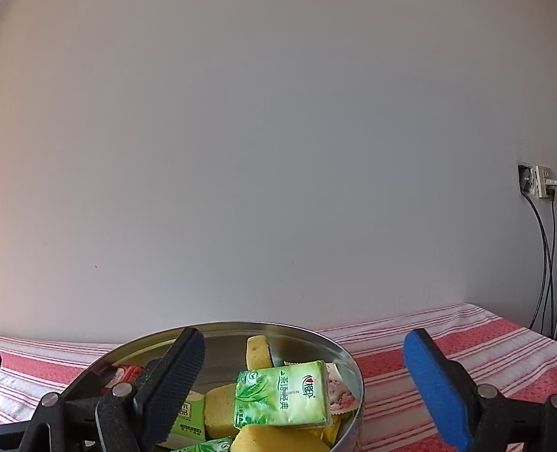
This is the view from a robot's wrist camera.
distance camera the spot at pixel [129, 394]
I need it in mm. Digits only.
65
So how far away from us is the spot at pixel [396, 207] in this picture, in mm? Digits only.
452
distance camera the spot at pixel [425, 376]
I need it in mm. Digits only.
79
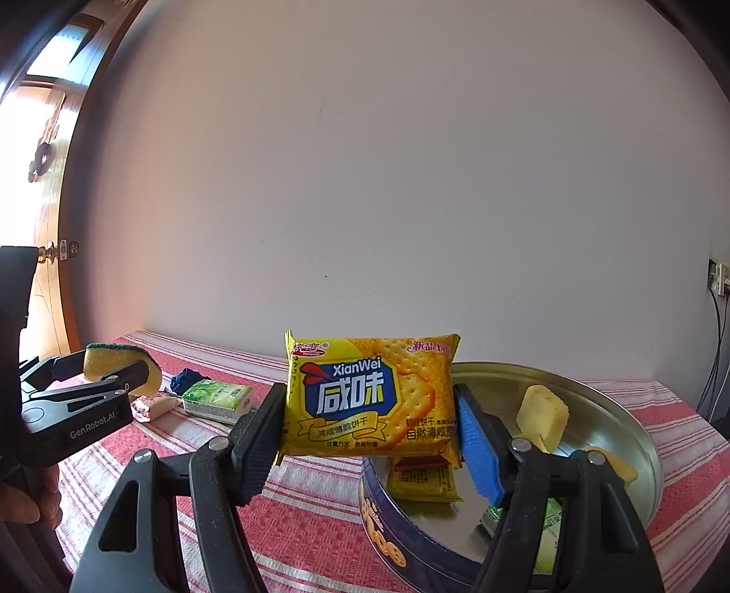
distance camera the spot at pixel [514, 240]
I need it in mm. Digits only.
416
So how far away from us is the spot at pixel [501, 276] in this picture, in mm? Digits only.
433
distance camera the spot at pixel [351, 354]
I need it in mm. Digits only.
113
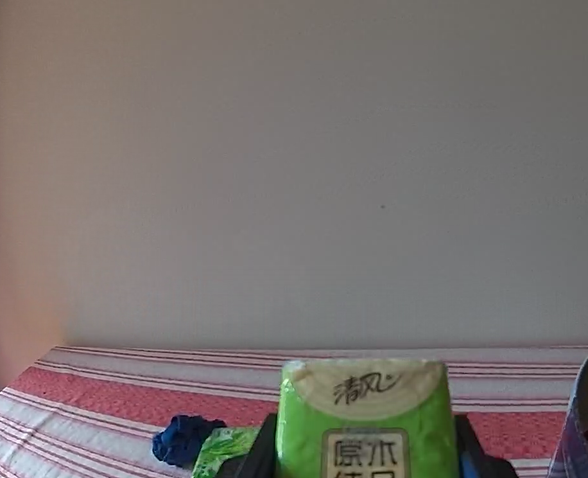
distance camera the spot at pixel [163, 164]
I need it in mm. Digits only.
391
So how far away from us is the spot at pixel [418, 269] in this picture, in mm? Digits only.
348
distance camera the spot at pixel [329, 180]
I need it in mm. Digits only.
350
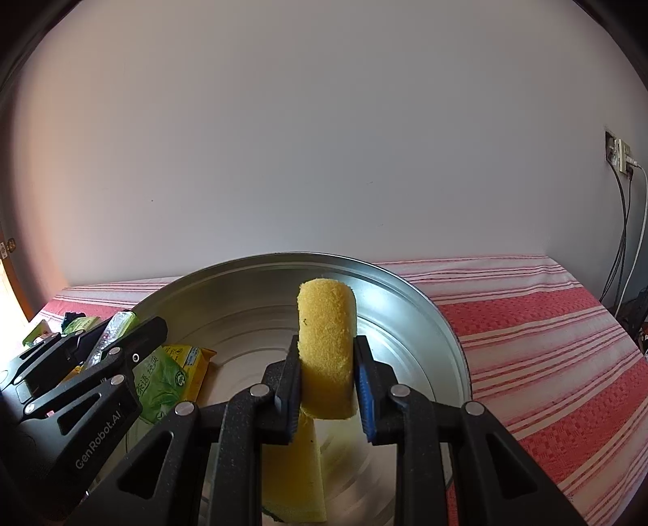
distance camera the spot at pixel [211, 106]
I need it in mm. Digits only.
248
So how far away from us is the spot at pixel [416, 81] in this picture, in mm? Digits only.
219
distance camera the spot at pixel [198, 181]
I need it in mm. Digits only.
309
